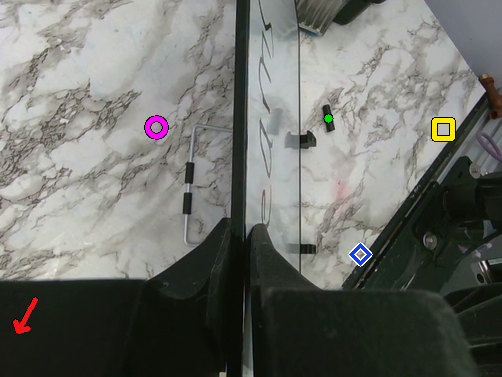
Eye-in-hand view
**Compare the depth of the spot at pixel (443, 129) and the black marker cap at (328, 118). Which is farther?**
the spot at pixel (443, 129)

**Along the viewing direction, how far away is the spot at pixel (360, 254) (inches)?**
about 18.2 inches

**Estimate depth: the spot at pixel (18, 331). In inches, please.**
about 1.2 inches

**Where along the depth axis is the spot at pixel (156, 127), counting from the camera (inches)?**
about 14.8 inches

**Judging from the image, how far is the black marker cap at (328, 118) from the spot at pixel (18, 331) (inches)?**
about 18.5 inches

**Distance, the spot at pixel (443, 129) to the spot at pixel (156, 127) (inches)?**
about 19.9 inches

